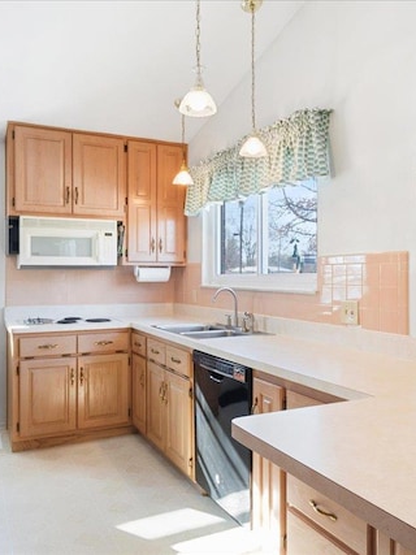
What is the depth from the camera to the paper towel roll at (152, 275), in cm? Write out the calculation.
Edges: (134, 274), (170, 274)
True size across the line of sight ≈ 31.2 cm
Apparent size = 170 − 134 = 36 px
Focal length ≈ 450 px
Distance = focal length × true size ÷ apparent size = 450 × 31.2 ÷ 36 = 390.0 cm
